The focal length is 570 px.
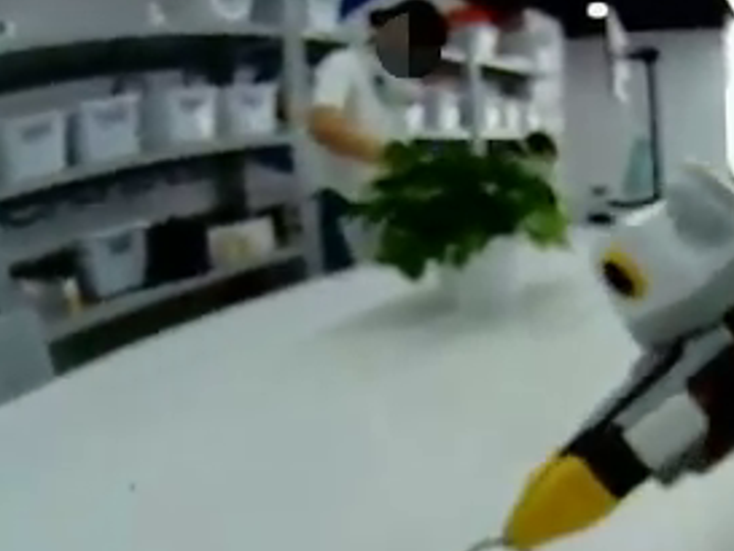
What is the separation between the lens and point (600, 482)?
0.661 ft

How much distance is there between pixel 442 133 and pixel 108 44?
2.22 m

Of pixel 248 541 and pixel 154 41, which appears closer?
pixel 248 541

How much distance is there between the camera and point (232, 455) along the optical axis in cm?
54.7

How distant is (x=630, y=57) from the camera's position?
1.99 meters

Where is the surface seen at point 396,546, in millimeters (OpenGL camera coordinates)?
(17, -185, -362)

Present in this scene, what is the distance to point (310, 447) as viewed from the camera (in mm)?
539

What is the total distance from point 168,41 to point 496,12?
9.336ft

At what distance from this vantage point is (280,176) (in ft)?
10.43

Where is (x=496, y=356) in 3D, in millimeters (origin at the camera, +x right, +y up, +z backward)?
(167, -103, -724)

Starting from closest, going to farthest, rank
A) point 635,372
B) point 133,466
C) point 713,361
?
point 713,361 < point 635,372 < point 133,466

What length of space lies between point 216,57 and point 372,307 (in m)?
2.08

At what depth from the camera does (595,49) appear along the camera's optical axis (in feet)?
15.49

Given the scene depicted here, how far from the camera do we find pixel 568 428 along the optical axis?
1.632 feet

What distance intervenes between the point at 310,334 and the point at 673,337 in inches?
29.51

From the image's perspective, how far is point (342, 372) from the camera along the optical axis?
746 mm

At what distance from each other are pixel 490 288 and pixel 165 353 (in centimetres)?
58.8

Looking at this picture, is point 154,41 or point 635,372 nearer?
point 635,372

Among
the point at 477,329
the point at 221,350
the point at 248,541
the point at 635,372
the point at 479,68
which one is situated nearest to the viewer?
the point at 635,372

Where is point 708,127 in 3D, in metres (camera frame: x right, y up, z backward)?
(2.848, 1.495, -4.315)

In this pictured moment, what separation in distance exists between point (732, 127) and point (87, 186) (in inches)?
186.93

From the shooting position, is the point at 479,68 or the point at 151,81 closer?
the point at 151,81

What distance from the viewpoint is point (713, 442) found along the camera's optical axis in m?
0.23
